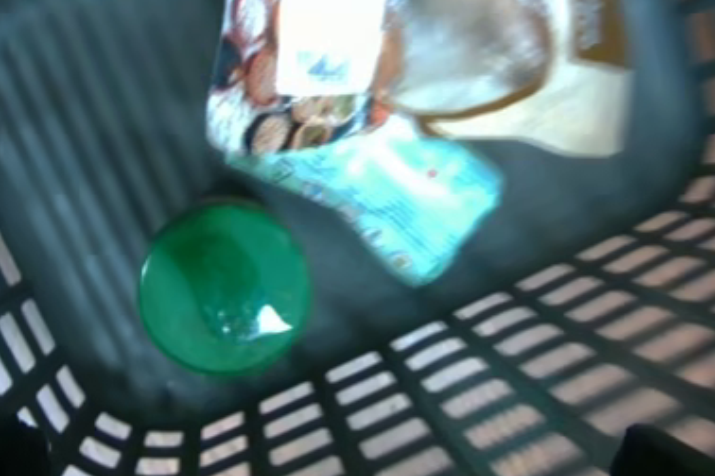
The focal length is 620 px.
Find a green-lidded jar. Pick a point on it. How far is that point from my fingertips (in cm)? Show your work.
Where the fingertips would meet: at (317, 450), depth ≈ 9.5 cm
Green-lidded jar: at (227, 297), depth ≈ 23.0 cm
Ahead = object depth − fingertip depth = 23.0 − 9.5 = 13.5 cm
Right of the fingertips ≈ -3.5 cm
Down from the fingertips ≈ -1.0 cm
Straight-line distance = √(ahead² + right² + down²) = √(13.5² + (-3.5)² + (-1.0)²) = 14.0 cm
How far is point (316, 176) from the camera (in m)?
0.280
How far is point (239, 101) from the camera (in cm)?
23.4
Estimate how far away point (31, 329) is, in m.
0.274
